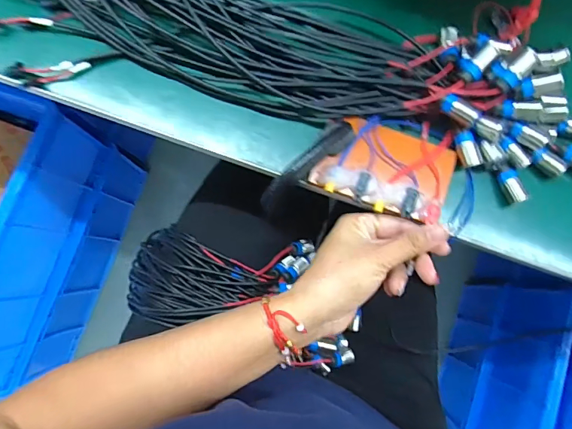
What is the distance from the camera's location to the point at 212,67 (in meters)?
0.383

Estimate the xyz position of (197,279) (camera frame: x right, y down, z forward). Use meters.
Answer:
(-0.094, 0.070, 0.467)

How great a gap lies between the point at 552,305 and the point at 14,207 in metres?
0.880

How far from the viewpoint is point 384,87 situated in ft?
1.173

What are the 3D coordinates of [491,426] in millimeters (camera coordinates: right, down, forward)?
(381, 390, 750)

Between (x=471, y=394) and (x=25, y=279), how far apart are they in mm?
898

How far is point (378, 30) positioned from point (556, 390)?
1.950 ft

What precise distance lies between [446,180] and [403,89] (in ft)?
0.287

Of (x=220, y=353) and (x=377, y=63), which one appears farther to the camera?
(x=377, y=63)

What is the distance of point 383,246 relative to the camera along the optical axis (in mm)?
328

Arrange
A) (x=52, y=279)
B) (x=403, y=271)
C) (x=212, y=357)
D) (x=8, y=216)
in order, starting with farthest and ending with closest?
(x=52, y=279), (x=8, y=216), (x=403, y=271), (x=212, y=357)

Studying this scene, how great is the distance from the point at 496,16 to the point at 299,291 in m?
0.327

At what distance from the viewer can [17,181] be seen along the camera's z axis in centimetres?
67.0

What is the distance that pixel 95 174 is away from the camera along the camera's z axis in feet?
2.882

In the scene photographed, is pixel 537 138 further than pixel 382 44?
No

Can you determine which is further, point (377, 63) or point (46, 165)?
point (46, 165)

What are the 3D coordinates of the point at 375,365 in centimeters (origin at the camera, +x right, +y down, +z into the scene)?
(10.6, 17.5, 48.3)

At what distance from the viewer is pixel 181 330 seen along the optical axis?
1.071ft

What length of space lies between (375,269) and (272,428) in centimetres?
13.6

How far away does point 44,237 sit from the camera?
800 millimetres

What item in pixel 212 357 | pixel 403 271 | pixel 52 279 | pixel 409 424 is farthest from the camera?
pixel 52 279

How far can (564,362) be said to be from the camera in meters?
0.613

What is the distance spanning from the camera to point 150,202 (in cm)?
112.9
